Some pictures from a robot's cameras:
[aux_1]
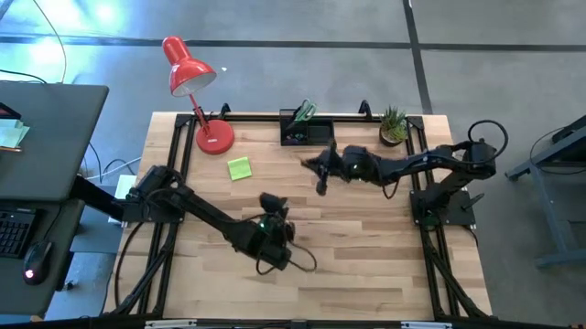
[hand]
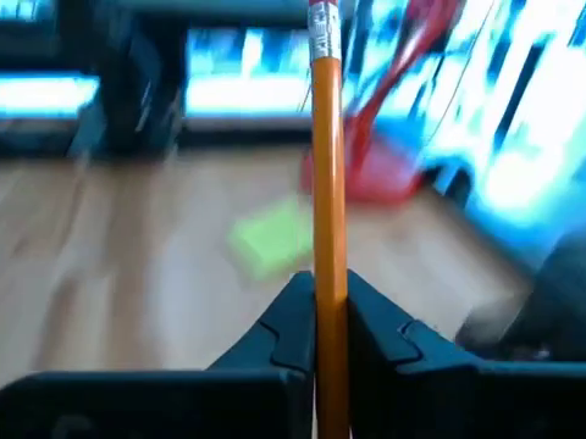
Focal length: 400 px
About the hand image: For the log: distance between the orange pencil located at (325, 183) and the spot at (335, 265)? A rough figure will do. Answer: 2 cm.
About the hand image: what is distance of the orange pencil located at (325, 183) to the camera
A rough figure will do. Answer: 9 cm.
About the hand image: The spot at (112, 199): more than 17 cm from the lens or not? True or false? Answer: True.
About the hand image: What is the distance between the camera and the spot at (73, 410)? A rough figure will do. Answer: 3 cm.
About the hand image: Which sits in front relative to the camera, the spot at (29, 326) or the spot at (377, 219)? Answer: The spot at (29, 326).
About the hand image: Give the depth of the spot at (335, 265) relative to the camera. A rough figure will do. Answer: 9 cm.
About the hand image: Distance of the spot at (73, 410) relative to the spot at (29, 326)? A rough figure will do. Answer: 31 cm.
